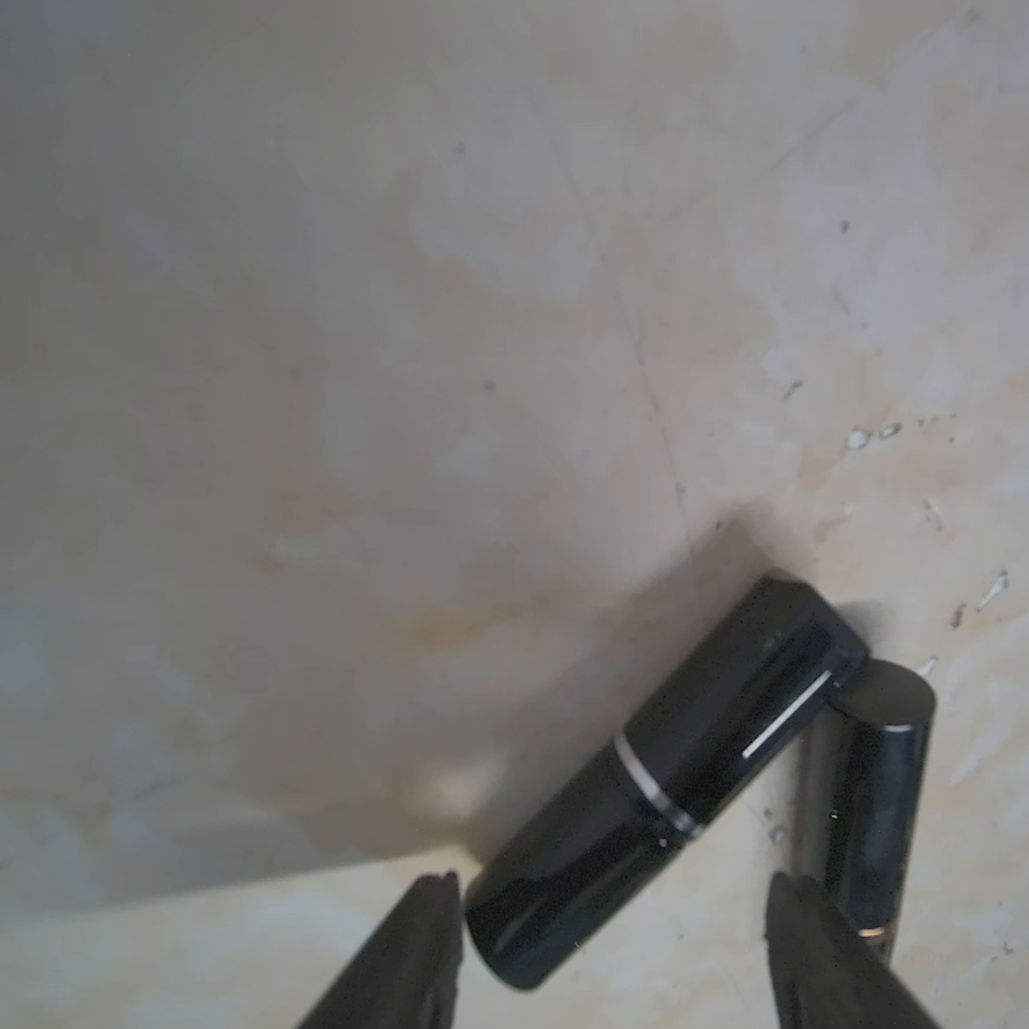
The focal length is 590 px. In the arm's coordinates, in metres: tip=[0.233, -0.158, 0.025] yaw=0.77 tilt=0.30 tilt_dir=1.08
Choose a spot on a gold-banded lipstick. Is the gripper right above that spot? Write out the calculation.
Gold-banded lipstick: pixel (869, 802)
Where the gripper would land: (597, 892)
Offset right in the picture: about 0.049 m
Offset up in the picture: about 0.005 m
Picture right, in the arm's axes = (cos(yaw), sin(yaw)) = (cos(0.77), sin(0.77)) = (0.718, 0.696)
Picture up, in the arm's axes = (-sin(yaw), cos(yaw)) = (-0.696, 0.718)
Move = offset right * picture right + offset up * picture up = 0.049 * (0.718, 0.696) + 0.005 * (-0.696, 0.718) = (0.032, 0.038) m
New position = tip + move = (0.233, -0.158) + (0.032, 0.038) = (0.265, -0.120) m
Length of the move = sqrt(0.032^2 + 0.038^2) = 0.050 m
Lined up (within 0.02 m)? 0.050 >= 0.02, so no
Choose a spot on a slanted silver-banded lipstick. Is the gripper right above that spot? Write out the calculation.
Slanted silver-banded lipstick: pixel (674, 775)
Where the gripper would land: (597, 892)
Offset right in the picture: about 0.012 m
Offset up in the picture: about 0.019 m
Picture right, in the arm's axes = (cos(yaw), sin(yaw)) = (cos(0.77), sin(0.77)) = (0.718, 0.696)
Picture up, in the arm's axes = (-sin(yaw), cos(yaw)) = (-0.696, 0.718)
Move = offset right * picture right + offset up * picture up = 0.012 * (0.718, 0.696) + 0.019 * (-0.696, 0.718) = (-0.005, 0.022) m
New position = tip + move = (0.233, -0.158) + (-0.005, 0.022) = (0.228, -0.136) m
Length of the move = sqrt((-0.005)^2 + 0.022^2) = 0.023 m
Lined up (within 0.02 m)? 0.023 >= 0.02, so no
